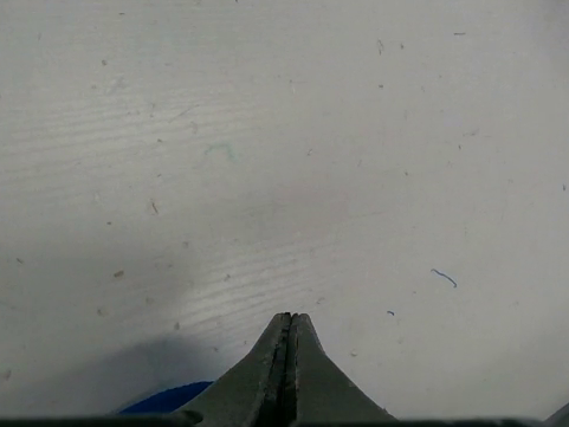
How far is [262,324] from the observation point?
0.690ft

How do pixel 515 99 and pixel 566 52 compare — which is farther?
pixel 566 52

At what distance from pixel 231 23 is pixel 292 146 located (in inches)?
2.31

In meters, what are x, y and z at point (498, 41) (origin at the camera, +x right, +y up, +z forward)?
(0.136, 0.108, 0.288)

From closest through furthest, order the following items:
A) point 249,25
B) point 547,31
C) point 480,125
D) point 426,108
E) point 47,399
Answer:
point 47,399
point 249,25
point 426,108
point 480,125
point 547,31

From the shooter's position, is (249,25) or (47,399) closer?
(47,399)

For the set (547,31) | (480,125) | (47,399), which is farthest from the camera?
(547,31)

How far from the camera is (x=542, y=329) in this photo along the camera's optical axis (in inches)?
12.23

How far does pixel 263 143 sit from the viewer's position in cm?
21.2

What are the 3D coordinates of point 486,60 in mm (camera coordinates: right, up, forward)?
(126, 95, 283)

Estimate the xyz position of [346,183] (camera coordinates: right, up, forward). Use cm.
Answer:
(3.1, 1.5, 23.3)

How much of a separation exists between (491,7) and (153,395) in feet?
0.95

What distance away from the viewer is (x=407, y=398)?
25.1 centimetres

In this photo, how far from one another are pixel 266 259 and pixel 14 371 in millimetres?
105

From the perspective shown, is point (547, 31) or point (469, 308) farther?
point (547, 31)

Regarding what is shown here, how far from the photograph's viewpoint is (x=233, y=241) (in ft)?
0.67

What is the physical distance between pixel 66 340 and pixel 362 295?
13.7 cm

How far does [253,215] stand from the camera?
0.21m

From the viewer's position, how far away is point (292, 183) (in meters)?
0.22

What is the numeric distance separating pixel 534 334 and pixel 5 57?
33.4 centimetres

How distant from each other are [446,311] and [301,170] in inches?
4.98

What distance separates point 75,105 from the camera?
0.581 feet

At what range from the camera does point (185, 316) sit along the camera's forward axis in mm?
194
